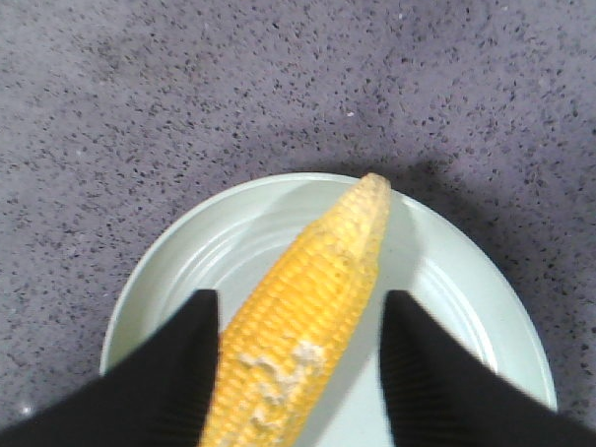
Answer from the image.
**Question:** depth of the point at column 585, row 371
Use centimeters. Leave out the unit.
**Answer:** 19.7

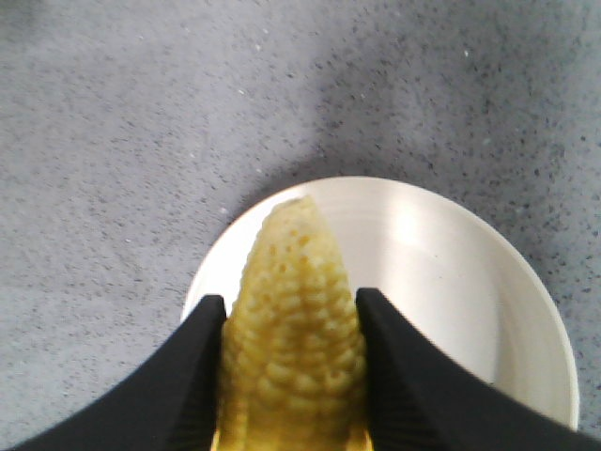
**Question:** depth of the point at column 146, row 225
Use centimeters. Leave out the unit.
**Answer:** 29.2

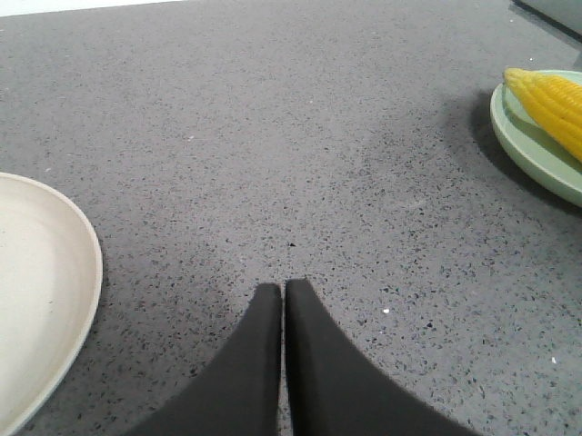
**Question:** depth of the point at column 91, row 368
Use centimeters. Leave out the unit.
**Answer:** 21.6

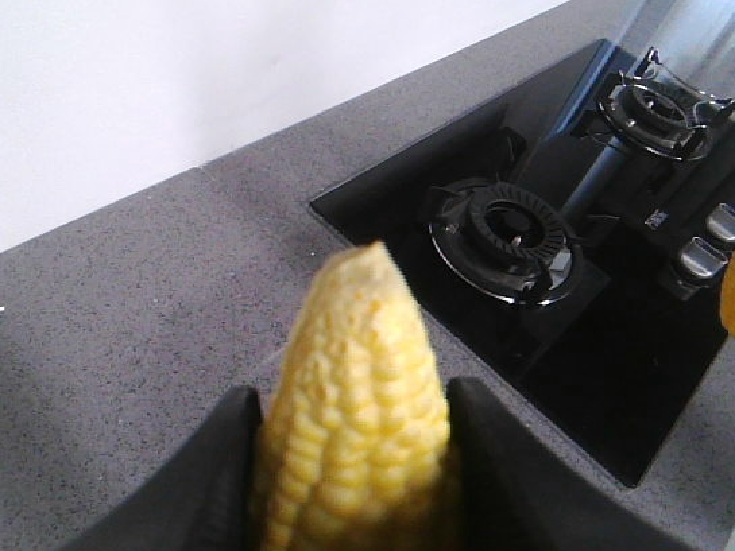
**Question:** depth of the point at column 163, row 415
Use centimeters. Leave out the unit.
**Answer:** 50.5

